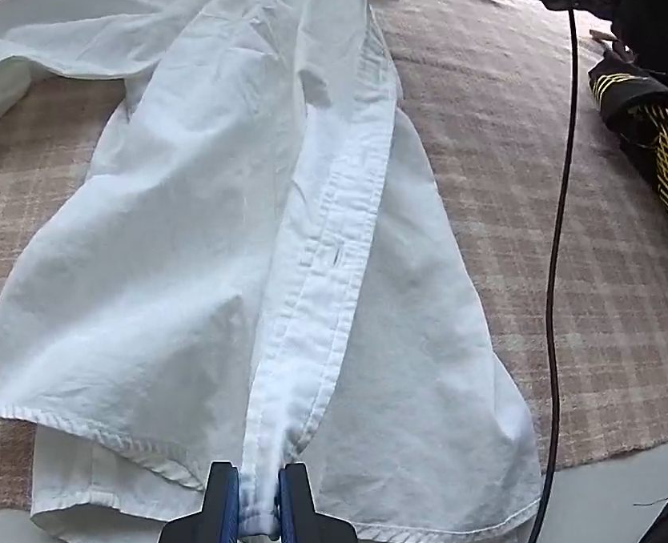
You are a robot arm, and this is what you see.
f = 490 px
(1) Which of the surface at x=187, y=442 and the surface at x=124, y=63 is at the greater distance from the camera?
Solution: The surface at x=124, y=63
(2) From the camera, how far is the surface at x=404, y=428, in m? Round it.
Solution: 0.21 m
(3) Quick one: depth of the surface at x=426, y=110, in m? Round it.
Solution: 0.36 m
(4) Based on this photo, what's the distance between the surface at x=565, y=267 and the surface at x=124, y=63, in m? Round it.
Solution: 0.32 m
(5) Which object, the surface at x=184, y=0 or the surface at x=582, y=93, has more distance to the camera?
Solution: The surface at x=582, y=93
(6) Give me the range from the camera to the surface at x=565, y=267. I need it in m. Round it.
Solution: 0.31 m
